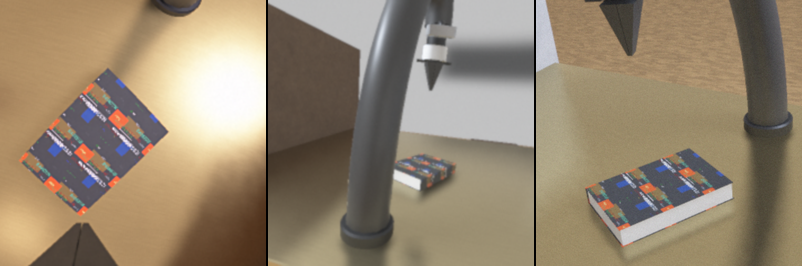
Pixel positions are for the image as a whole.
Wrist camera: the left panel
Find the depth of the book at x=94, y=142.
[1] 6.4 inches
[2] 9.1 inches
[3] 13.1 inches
3
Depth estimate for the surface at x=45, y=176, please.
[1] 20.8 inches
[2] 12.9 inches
2
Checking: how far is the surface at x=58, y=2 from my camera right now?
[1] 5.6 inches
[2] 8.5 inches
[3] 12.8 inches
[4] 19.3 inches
3
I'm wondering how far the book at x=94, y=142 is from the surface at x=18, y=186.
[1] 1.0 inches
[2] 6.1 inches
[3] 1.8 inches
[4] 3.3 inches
2
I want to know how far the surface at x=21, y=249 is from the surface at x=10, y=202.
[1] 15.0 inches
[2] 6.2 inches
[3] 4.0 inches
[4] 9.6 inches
3
